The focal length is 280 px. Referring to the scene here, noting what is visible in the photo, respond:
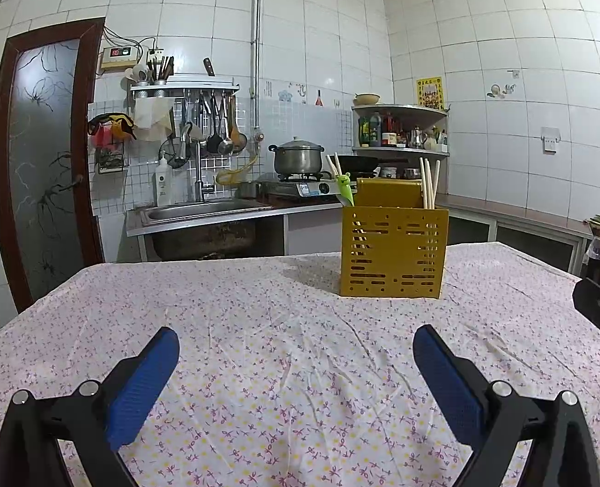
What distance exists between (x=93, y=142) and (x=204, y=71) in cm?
72.1

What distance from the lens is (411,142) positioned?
188.0 centimetres

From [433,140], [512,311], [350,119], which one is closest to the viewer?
[512,311]

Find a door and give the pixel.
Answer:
(42, 159)

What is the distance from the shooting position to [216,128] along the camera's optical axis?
1.37 metres

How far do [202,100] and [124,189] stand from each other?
24.58 inches

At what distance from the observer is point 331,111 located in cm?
188.0

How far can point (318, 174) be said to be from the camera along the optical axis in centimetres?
144.3

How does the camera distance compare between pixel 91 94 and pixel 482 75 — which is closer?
pixel 91 94

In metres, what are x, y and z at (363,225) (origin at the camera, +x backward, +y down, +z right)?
(-0.377, -0.024, 0.086)

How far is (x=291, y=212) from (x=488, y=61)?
1.86 meters

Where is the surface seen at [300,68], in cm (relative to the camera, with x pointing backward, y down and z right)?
(-166.0, -118.0, 1.0)

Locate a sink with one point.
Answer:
(198, 210)

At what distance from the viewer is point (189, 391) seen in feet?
0.70

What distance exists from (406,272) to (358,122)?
192.8cm

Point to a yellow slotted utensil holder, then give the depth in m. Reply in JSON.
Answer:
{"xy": [394, 251], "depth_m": 0.378}

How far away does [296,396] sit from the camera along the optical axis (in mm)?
216

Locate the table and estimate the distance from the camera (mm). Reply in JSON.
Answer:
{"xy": [276, 417], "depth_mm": 192}

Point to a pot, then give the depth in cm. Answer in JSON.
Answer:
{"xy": [298, 156], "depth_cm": 135.2}

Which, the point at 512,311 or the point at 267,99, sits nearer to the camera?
the point at 512,311

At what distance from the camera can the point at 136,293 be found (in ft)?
1.30

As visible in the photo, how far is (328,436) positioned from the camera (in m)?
0.17
